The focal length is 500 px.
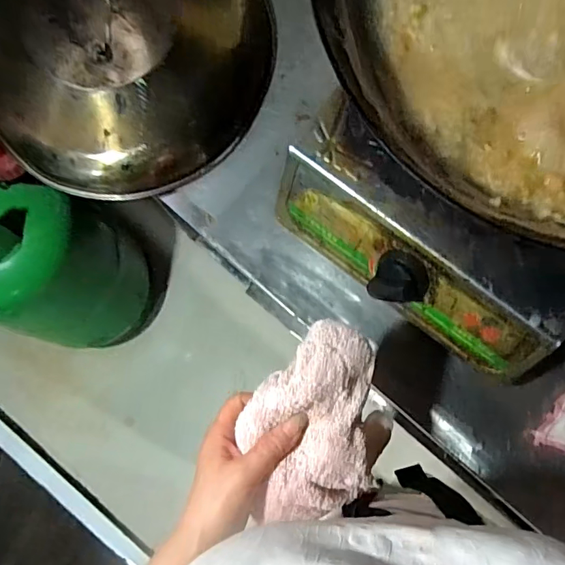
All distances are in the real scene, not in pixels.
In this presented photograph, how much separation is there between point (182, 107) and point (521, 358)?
44.4cm

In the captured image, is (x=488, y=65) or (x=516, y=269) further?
(x=516, y=269)

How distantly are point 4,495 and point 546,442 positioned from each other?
58.79 inches

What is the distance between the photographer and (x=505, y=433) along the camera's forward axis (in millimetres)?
481

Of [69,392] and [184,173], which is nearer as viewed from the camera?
[184,173]

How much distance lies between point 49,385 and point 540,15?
140.8 cm

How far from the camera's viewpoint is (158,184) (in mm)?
601

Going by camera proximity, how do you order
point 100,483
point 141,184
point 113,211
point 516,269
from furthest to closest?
point 100,483 → point 113,211 → point 141,184 → point 516,269

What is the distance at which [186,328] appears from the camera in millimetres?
1450

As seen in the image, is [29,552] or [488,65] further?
[29,552]

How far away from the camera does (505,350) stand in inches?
17.03

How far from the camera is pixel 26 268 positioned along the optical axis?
38.86 inches

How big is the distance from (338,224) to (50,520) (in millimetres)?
1382

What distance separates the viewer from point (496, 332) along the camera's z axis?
43.1cm

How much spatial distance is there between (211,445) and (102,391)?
1.151 metres

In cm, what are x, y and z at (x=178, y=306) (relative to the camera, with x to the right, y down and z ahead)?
(-28.7, 8.0, 145.1)

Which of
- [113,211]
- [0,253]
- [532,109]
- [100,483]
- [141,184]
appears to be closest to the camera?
[532,109]

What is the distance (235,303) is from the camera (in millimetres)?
1454

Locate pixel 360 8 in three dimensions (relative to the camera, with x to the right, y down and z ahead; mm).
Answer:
(56, -183, 378)

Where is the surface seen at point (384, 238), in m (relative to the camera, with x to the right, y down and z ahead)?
(0.094, -0.037, 0.459)

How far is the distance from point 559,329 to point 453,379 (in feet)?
0.433

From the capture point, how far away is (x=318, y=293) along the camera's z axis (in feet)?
1.796

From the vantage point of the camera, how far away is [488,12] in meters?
0.386
